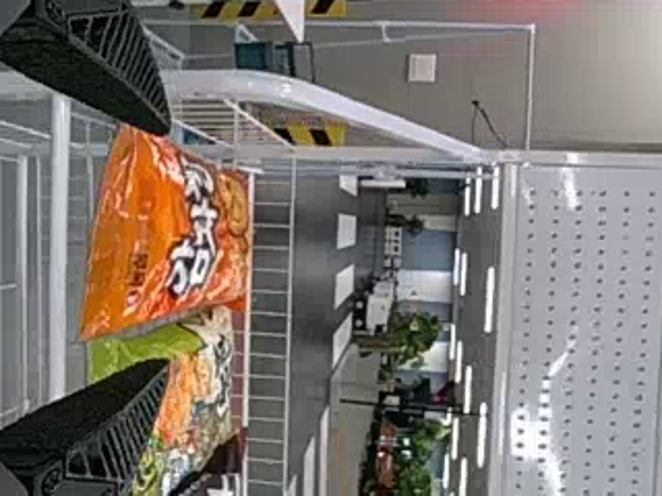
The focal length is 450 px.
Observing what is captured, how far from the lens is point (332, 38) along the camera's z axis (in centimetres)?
216.1

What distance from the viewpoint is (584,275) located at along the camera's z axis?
1.598 feet

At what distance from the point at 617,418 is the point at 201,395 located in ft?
1.466

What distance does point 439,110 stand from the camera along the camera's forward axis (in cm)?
206.0

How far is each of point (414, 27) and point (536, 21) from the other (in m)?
0.547

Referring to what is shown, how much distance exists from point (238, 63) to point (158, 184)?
1.553 meters

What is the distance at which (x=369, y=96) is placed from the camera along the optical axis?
211.8 cm

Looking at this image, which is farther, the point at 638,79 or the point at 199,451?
the point at 638,79

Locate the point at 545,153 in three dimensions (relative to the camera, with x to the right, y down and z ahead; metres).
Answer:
(0.240, -0.105, 0.490)

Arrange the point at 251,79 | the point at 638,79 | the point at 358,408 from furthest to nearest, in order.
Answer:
1. the point at 358,408
2. the point at 638,79
3. the point at 251,79

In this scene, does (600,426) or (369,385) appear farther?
(369,385)

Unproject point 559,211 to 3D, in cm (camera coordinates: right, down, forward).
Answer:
(25.6, -4.1, 49.0)

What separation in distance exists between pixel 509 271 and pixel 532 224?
0.059 meters

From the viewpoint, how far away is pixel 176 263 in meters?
0.371

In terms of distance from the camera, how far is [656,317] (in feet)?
1.557

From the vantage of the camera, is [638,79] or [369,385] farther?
[369,385]

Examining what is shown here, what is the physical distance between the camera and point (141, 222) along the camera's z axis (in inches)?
13.26

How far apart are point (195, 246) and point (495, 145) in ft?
6.213

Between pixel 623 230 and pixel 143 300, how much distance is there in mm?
488

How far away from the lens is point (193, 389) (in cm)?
41.5

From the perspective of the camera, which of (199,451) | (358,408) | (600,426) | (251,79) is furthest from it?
(358,408)

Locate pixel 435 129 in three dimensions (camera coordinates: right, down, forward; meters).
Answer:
(0.488, -0.555, 2.068)

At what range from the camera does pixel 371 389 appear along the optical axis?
746.3 cm
